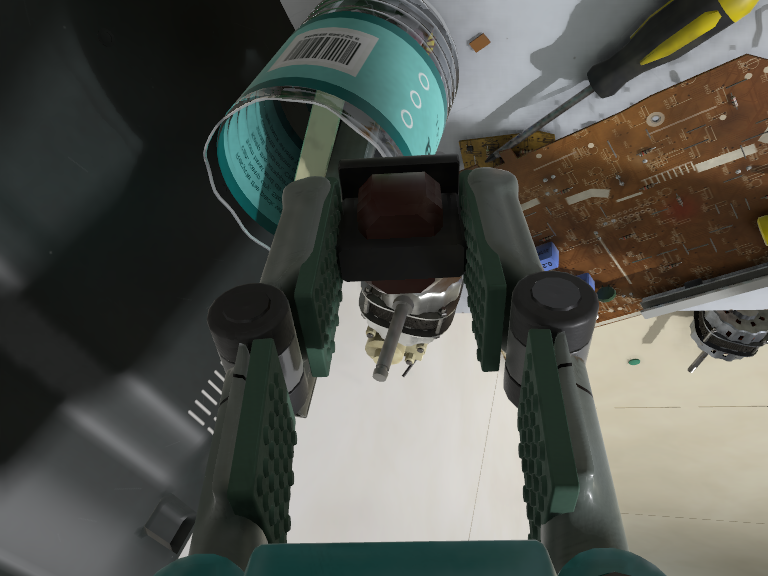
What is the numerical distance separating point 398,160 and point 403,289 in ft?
0.105

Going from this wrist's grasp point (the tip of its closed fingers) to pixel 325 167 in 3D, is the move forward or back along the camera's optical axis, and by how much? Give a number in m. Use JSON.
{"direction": "forward", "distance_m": 0.142}

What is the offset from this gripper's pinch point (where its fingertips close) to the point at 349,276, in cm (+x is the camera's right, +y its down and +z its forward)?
(-1.2, 0.6, 0.1)

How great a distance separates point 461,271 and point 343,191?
0.037m

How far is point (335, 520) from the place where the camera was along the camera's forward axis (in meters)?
0.501

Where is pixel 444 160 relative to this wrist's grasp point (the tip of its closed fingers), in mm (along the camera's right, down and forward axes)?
(11, -22, 5)

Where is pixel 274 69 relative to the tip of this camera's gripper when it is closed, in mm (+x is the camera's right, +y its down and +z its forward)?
(-48, -78, 93)

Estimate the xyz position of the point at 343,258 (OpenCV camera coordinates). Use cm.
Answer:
(-0.9, -0.7, 13.3)

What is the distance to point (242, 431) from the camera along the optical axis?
3.34 inches

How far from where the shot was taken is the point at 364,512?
541 mm

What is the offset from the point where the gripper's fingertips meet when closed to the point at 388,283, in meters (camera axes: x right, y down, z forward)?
(-0.003, 0.008, 0.006)

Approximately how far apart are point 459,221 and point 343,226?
0.028m

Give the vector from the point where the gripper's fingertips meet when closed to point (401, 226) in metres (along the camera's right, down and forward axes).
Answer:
(0.000, -0.005, -0.005)

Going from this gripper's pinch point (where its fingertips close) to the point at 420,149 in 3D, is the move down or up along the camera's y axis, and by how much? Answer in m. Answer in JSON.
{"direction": "up", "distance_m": 0.048}

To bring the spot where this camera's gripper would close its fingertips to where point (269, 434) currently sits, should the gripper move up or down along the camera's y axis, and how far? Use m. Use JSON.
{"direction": "down", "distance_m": 0.031}

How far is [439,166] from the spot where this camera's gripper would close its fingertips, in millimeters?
23

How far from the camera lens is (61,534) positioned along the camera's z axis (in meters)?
0.286

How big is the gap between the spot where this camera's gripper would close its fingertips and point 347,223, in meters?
0.015

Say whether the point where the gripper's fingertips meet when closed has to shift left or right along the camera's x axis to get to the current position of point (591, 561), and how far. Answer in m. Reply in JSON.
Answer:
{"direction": "right", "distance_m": 0.020}

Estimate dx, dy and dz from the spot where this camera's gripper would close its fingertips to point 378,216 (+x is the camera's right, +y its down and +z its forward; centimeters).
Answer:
(-0.5, -0.7, -0.7)
